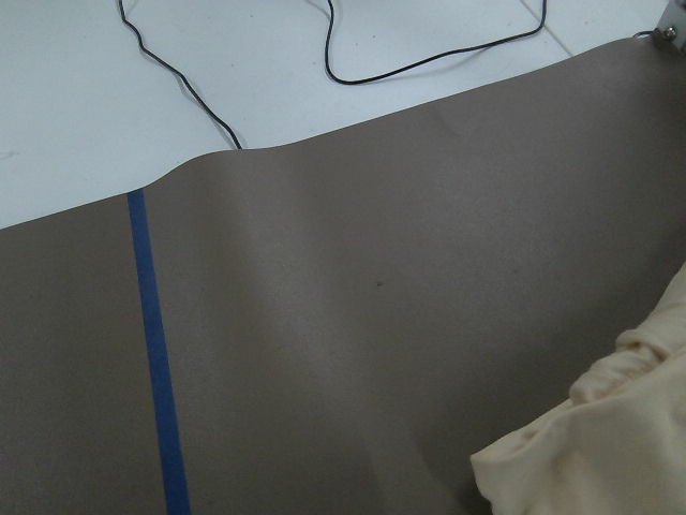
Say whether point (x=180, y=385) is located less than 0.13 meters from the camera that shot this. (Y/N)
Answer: N
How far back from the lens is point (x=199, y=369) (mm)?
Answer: The camera is 248 millimeters from point (x=199, y=369).
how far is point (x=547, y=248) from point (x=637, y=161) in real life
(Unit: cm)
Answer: They're about 8.6 centimeters apart.
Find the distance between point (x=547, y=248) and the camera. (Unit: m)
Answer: 0.268 meters or so.
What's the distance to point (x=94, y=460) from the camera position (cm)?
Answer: Point (x=94, y=460) sits about 22.9 centimeters away.
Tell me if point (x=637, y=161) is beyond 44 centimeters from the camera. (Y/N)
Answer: N
